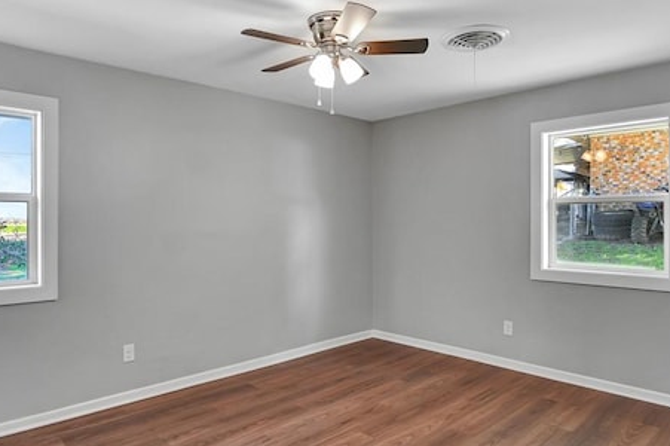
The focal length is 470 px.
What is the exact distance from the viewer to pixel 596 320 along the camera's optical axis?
12.6ft

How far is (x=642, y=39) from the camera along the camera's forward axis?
3.01 m

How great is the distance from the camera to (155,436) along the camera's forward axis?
291 centimetres

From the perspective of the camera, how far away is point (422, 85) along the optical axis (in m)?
3.96

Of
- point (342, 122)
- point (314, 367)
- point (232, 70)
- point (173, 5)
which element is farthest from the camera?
point (342, 122)

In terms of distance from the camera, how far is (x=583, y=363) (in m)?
3.90

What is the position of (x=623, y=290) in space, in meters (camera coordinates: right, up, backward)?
(2.17, -0.51, -3.69)

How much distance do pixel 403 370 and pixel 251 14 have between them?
10.3 ft

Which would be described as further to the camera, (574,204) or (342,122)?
(342,122)

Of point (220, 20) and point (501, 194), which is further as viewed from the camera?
point (501, 194)

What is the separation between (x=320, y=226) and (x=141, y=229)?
187cm

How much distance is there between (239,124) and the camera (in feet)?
13.6

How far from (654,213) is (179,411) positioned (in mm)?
3742

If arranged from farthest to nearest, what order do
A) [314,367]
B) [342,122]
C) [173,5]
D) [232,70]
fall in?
[342,122]
[314,367]
[232,70]
[173,5]

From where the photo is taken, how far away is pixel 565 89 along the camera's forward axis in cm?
397

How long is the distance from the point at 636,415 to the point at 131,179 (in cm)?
392

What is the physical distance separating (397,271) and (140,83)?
317 cm

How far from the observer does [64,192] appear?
10.3 ft

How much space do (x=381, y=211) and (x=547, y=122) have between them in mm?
1958

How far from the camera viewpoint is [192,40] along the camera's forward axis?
292 cm

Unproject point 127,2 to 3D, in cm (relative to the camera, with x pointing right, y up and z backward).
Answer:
(-108, 114, -239)

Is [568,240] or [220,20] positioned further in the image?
[568,240]

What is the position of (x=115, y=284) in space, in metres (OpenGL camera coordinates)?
(-1.61, -0.45, -3.38)
